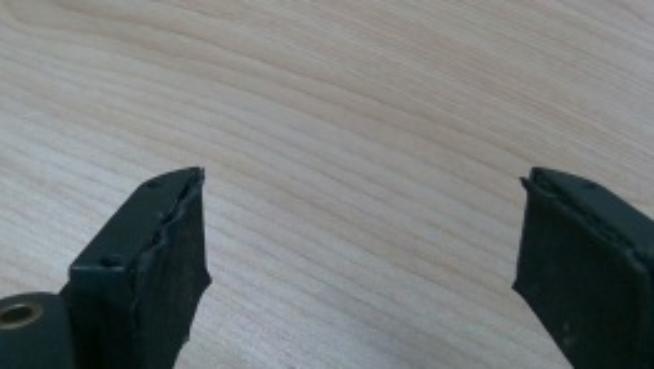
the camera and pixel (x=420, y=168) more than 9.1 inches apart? no
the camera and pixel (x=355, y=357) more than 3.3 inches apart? yes
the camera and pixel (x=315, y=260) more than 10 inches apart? no
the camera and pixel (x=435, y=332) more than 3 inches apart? yes
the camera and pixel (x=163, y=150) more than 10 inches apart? no
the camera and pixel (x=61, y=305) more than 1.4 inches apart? yes
